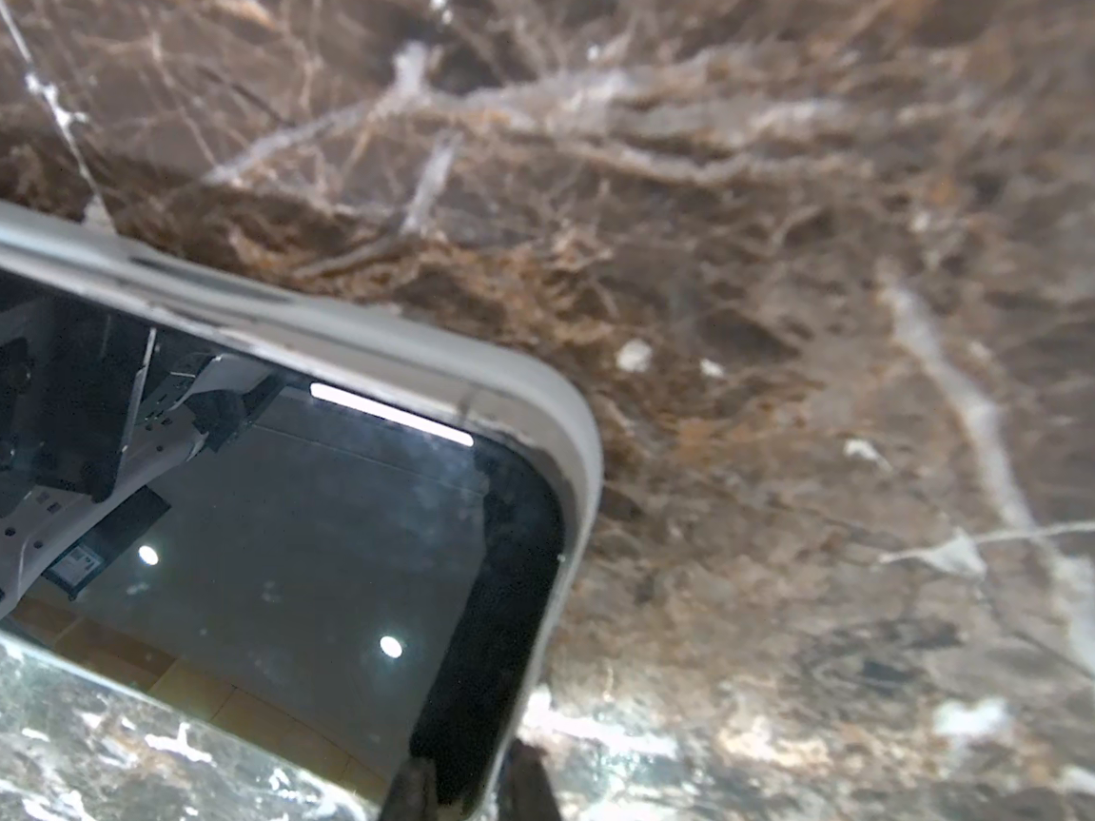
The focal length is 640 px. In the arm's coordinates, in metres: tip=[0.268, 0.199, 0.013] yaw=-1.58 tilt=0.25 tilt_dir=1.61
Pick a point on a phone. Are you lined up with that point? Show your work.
Phone: at (51, 449)
Where the gripper would land: (460, 783)
Error right in the image ~ -0.061 m
Error up in the image ~ 0.042 m
Image right, in the arm's axes = (cos(yaw), sin(yaw)) = (cos(-1.58), sin(-1.58)) = (-0.009, -1.000)
Image up, in the arm's axes = (-sin(yaw), cos(yaw)) = (1.000, -0.009)
Move = error right * image right + error up * image up = -0.061 * (-0.009, -1.000) + 0.042 * (1.000, -0.009) = (0.043, 0.061) m
Goal = tip + move = (0.268, 0.199) + (0.043, 0.061) = (0.311, 0.260) m
Distance to move = sqrt(0.043**2 + 0.061**2) = 0.075 m
Lined up (within 0.02 m)? 0.075 >= 0.02, so no
